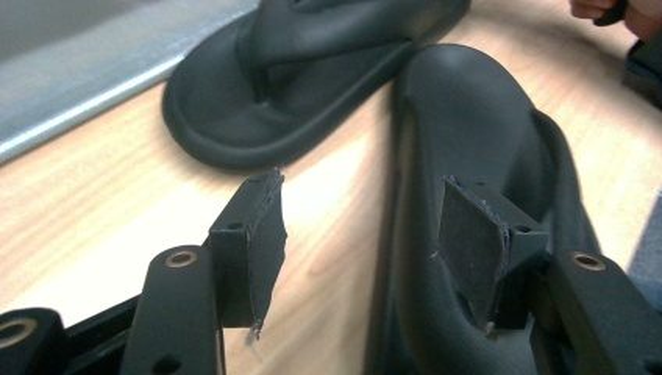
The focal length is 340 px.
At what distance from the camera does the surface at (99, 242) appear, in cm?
Approximately 17.3cm.

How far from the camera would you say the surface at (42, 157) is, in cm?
Around 19.7cm.

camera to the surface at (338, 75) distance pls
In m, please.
About 0.225m.

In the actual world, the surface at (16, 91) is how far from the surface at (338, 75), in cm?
Approximately 20.7cm.

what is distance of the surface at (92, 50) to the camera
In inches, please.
I'd estimate 9.5in.

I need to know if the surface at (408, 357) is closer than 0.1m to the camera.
no

